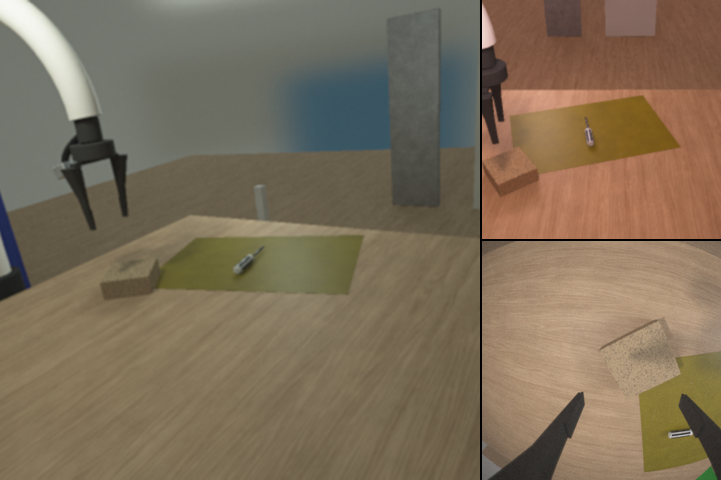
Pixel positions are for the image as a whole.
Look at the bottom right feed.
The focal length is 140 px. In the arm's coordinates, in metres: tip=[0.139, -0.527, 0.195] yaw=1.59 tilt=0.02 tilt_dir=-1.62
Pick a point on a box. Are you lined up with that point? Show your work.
Box: at (640, 359)
Going straight down, the gripper lands at: (630, 361)
Gap right in the image ≈ 0.015 m
Gap up in the image ≈ 0.004 m
Image right, in the arm's axes = (cos(yaw), sin(yaw)) = (cos(1.59), sin(1.59)) = (-0.019, 1.000)
Image up, in the arm's axes = (-sin(yaw), cos(yaw)) = (-1.000, -0.019)
Move = gap right · image right + gap up · image up = 0.015 · (-0.019, 1.000) + 0.004 · (-1.000, -0.019) = (-0.004, 0.015) m
New position = tip + move = (0.139, -0.527) + (-0.004, 0.015) = (0.135, -0.512) m
Distance to move = √((-0.004)² + 0.015²) = 0.016 m
Lined up (within 0.02 m)? 0.016 < 0.02, so yes
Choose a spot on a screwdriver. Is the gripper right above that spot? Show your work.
Screwdriver: at (680, 433)
Going straight down, the gripper lands at: (630, 361)
Gap right in the image ≈ 0.129 m
Gap up in the image ≈ -0.185 m
Image right, in the arm's axes = (cos(yaw), sin(yaw)) = (cos(1.59), sin(1.59)) = (-0.019, 1.000)
Image up, in the arm's axes = (-sin(yaw), cos(yaw)) = (-1.000, -0.019)
Move = gap right · image right + gap up · image up = 0.129 · (-0.019, 1.000) + (-0.185) · (-1.000, -0.019) = (0.183, 0.133) m
New position = tip + move = (0.139, -0.527) + (0.183, 0.133) = (0.322, -0.394) m
Distance to move = √(0.183² + 0.133²) = 0.226 m
Lined up (within 0.02 m)? 0.226 ≥ 0.02, so no
